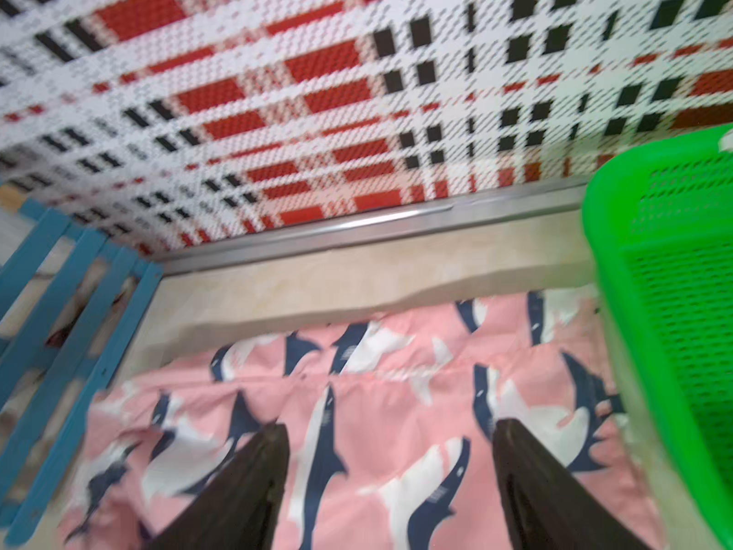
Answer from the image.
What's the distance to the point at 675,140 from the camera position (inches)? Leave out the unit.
8.7
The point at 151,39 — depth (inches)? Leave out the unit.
9.9
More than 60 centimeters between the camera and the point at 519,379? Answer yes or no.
No
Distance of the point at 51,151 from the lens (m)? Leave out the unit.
0.346
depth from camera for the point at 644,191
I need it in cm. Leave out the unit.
24.3
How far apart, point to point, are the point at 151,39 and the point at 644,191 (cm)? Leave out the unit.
41.8
